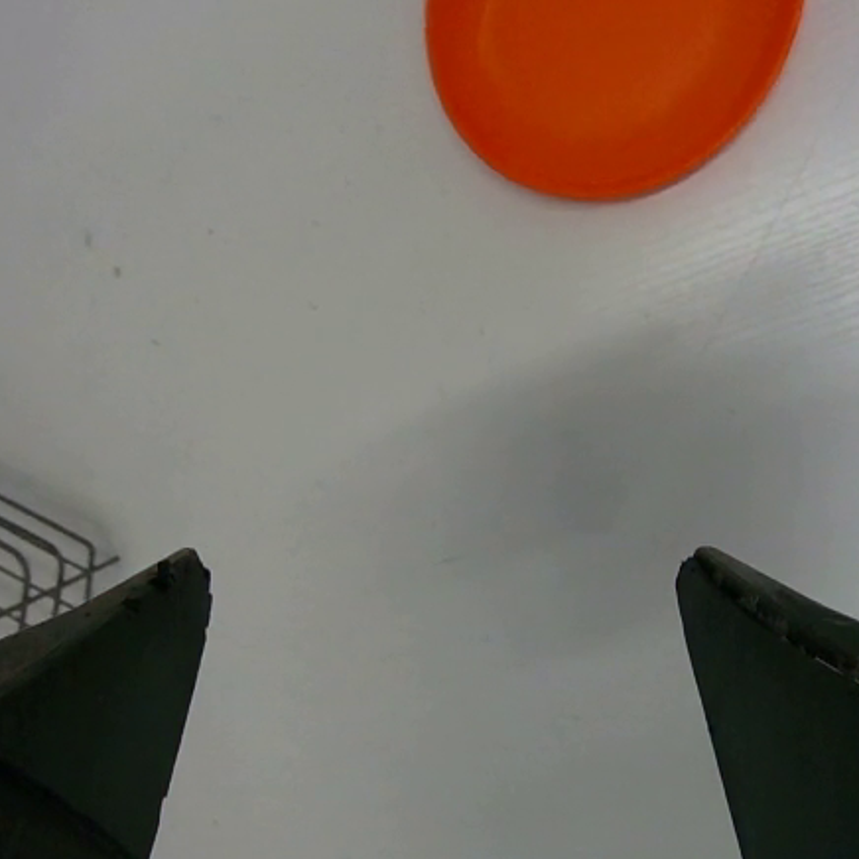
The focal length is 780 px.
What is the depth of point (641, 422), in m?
0.34
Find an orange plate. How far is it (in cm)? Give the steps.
Position in the image: (595, 81)
Edges: (434, 81), (773, 81)
Size in the image = 773 - 434 = 339 px
Real size ≈ 13.7 cm
Distance = focal length * real size / size in the image = 780 * 13.7 / 339 = 31.5 cm
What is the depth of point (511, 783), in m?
0.40
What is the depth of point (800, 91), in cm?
29.7
